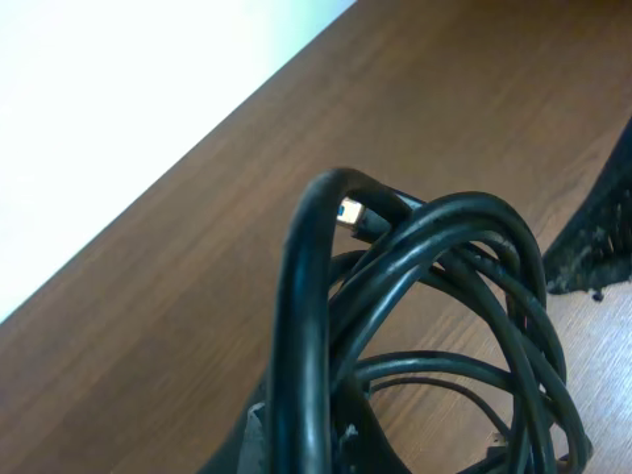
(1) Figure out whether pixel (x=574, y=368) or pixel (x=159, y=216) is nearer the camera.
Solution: pixel (x=574, y=368)
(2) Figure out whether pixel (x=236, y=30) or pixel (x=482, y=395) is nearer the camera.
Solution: pixel (x=482, y=395)
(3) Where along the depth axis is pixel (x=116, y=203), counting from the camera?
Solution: 53.7 cm
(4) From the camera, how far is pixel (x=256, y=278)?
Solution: 48.8 cm
